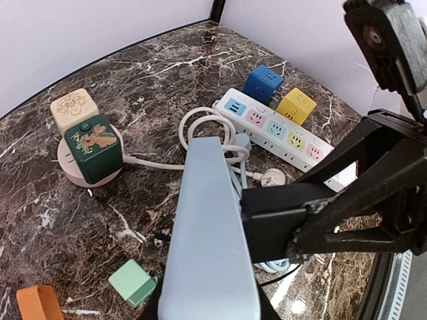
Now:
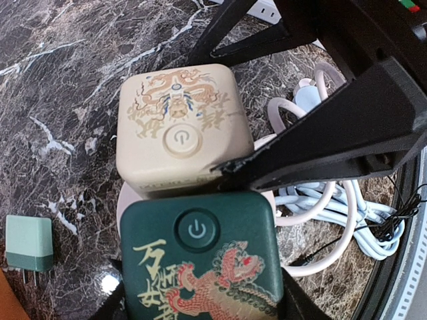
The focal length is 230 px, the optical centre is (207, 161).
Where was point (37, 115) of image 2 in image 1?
[116, 205]
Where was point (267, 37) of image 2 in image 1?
moved
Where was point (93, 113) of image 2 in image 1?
[162, 218]
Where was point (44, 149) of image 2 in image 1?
[120, 233]
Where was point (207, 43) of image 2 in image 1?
moved
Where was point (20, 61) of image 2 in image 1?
hidden
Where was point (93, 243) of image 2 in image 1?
hidden
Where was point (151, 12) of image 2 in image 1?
hidden
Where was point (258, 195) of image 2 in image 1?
moved
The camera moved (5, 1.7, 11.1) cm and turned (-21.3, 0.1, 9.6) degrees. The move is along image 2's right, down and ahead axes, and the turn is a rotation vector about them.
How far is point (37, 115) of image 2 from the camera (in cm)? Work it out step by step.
Match in image 1: (116, 205)
Lens distortion: too large to triangulate
Depth ≈ 18.5 cm
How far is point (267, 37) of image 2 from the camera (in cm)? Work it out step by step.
Match in image 1: it moved, so can't triangulate
Depth ≈ 11.8 cm
